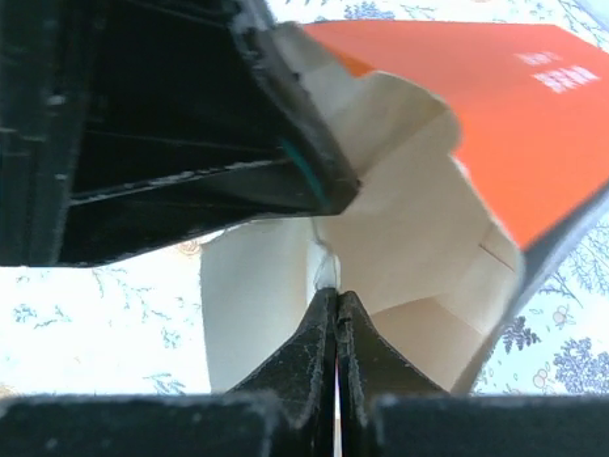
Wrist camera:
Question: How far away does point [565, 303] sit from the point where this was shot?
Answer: About 0.442 m from the camera.

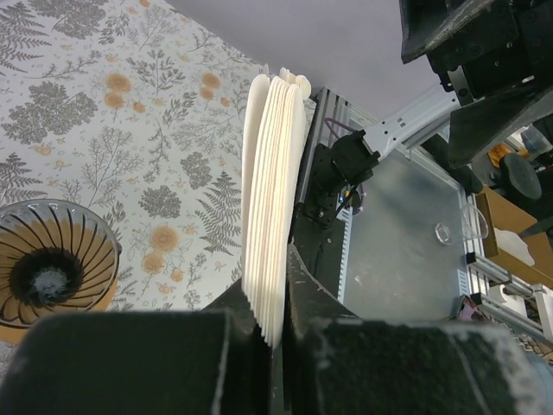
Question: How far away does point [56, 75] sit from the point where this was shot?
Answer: About 0.521 m from the camera.

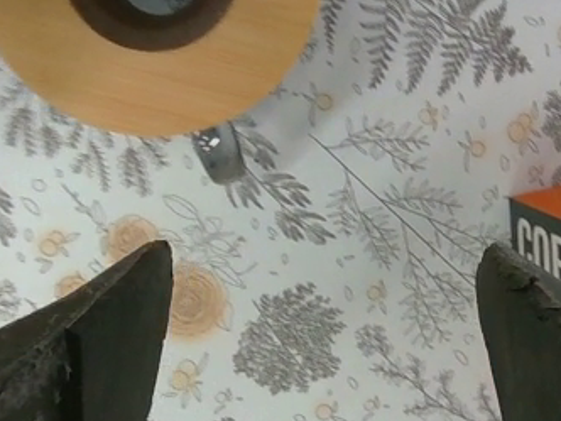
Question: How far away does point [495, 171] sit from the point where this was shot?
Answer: About 0.357 m from the camera.

